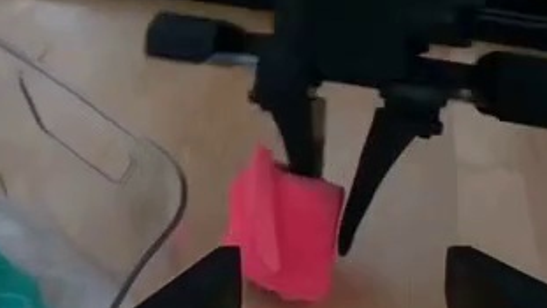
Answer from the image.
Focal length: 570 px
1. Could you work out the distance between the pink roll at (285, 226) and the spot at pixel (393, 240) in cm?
9.3 centimeters.
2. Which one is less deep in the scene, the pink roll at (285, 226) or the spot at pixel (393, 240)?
The pink roll at (285, 226).
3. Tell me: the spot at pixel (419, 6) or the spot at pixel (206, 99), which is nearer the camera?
The spot at pixel (419, 6).
